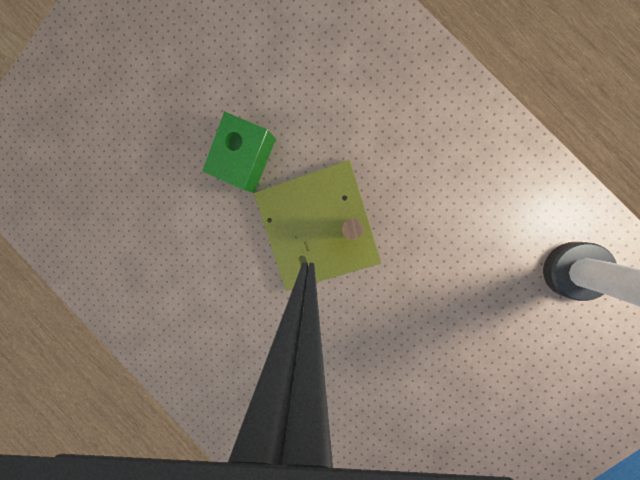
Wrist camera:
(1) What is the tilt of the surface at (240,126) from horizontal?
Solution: Approximately 1°
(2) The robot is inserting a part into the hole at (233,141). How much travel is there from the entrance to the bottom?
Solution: Approximately 0.8 in
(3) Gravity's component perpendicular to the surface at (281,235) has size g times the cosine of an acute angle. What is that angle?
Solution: Approximately 0°
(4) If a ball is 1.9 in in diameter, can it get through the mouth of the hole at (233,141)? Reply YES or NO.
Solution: NO
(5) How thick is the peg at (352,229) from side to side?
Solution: Approximately 1.2 in
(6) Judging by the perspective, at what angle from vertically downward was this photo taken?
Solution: Approximately 8°
